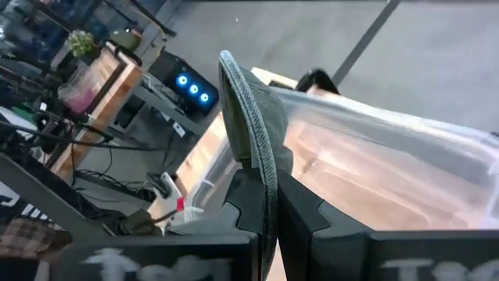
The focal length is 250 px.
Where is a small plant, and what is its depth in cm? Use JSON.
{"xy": [79, 41], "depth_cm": 184.2}
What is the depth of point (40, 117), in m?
1.073
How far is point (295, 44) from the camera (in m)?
1.858
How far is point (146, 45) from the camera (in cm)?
418.9
